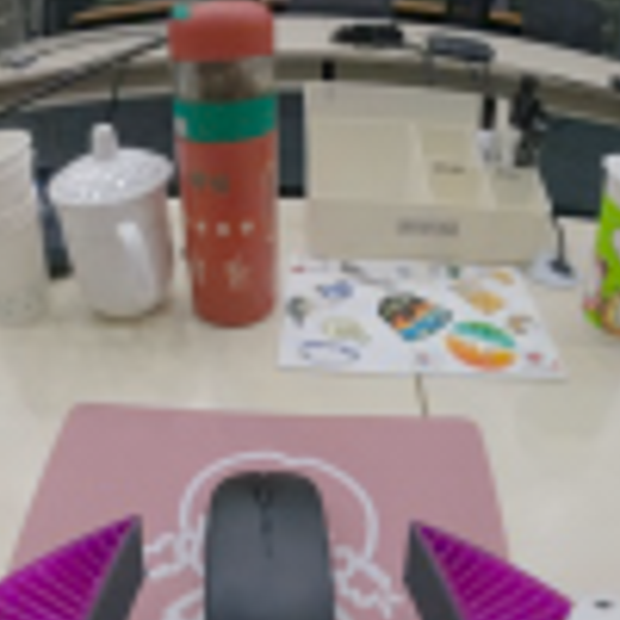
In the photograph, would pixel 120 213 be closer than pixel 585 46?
Yes

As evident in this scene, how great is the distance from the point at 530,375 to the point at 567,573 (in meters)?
0.156

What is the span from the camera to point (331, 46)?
138.2 cm

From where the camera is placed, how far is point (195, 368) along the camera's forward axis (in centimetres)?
36.0

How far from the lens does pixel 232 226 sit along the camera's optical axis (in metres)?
0.347

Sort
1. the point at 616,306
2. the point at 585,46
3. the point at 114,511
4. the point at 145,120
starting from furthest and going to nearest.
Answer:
the point at 585,46 → the point at 145,120 → the point at 616,306 → the point at 114,511

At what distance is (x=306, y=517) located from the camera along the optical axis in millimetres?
243

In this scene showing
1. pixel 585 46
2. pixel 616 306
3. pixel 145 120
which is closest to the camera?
pixel 616 306

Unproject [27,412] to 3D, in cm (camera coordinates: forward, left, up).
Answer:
(31.9, 18.5, -6.7)

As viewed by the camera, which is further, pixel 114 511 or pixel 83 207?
pixel 83 207

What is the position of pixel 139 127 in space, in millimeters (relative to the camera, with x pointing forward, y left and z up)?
(2408, 803, 884)

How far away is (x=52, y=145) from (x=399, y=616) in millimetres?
2100

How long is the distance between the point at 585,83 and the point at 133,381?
155.8 centimetres

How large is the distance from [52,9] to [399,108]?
4153 mm

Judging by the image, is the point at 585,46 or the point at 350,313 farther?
the point at 585,46

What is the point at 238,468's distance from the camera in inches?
11.59

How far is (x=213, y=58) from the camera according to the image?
0.941ft

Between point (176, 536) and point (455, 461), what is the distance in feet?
0.534

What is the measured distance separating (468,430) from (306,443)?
10.1 centimetres

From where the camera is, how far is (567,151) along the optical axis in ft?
7.867

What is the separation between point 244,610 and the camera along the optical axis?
20.2 cm

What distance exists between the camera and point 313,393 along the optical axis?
1.133 ft

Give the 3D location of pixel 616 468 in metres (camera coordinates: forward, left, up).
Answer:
(0.298, -0.199, -0.099)
